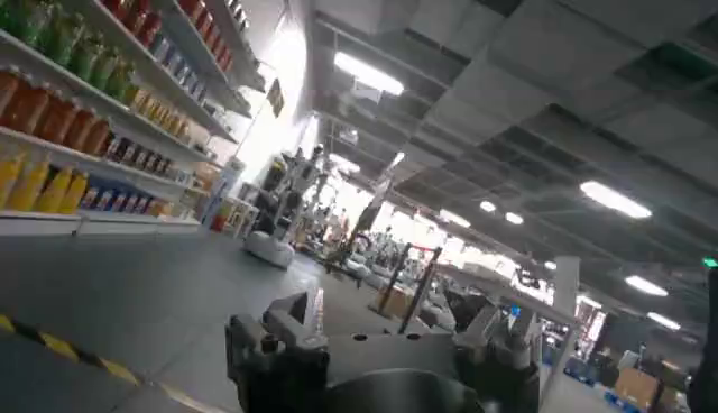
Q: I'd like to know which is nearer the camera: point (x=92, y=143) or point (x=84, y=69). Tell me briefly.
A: From the camera's viewpoint, the closer of point (x=92, y=143) and point (x=84, y=69) is point (x=84, y=69).
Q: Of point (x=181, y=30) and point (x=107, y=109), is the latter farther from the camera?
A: Nope
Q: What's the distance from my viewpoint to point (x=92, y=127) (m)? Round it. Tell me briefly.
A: The camera is separated from point (x=92, y=127) by 2.0 meters.
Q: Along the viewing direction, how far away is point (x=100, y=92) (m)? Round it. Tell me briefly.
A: The estimated depth of point (x=100, y=92) from the camera is 1.9 meters.
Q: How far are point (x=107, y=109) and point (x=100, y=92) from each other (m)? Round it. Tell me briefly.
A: A straight line from point (x=107, y=109) to point (x=100, y=92) would be 0.3 meters long.
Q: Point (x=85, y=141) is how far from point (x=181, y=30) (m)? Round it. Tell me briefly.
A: The Euclidean distance from point (x=181, y=30) to point (x=85, y=141) measures 1.0 meters.
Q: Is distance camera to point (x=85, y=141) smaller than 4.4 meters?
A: Yep
